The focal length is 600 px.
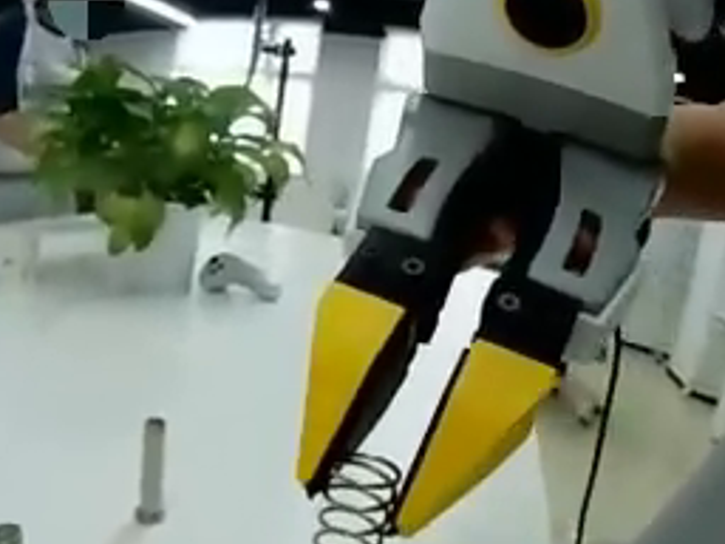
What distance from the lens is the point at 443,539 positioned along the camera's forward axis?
32.7 cm

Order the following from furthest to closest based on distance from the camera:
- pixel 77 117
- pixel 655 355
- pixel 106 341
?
pixel 655 355, pixel 77 117, pixel 106 341

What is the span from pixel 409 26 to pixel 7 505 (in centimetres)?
548.8

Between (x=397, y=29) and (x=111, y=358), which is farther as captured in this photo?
(x=397, y=29)

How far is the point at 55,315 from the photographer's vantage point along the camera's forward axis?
62.4cm

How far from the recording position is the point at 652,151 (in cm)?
16.7

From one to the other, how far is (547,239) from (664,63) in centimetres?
6.4

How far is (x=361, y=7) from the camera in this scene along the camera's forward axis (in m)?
5.126

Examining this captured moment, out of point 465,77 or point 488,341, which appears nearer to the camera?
point 488,341

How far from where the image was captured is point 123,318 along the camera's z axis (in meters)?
0.657

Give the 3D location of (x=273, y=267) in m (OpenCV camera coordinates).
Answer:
(-0.170, -0.010, 1.145)

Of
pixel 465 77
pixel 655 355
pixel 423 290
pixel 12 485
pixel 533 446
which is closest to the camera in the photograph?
pixel 423 290

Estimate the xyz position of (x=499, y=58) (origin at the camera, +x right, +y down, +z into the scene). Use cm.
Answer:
(4.1, -6.4, 16.6)

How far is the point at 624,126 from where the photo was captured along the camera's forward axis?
0.163 meters

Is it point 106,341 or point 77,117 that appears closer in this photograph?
point 106,341

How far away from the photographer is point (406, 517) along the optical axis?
117 millimetres

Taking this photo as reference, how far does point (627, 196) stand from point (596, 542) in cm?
213.5

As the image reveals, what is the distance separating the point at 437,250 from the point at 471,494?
0.940 ft

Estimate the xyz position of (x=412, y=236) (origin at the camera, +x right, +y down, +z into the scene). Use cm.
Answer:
(1.3, -1.0, 15.8)

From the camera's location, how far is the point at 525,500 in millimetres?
397

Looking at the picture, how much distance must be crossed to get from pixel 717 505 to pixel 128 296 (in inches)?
28.43

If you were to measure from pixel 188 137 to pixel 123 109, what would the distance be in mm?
97

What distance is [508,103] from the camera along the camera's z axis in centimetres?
17.8
